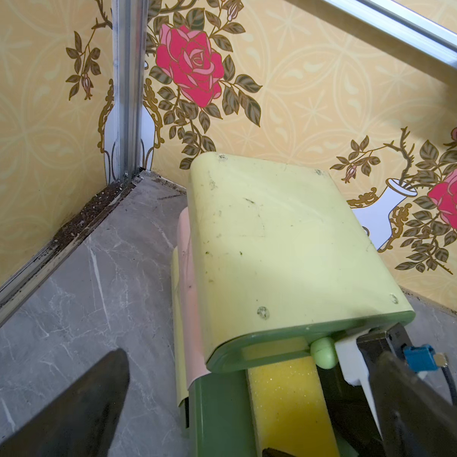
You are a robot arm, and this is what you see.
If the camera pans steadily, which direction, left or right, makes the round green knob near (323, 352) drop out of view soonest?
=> left
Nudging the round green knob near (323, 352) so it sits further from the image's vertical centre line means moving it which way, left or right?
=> right
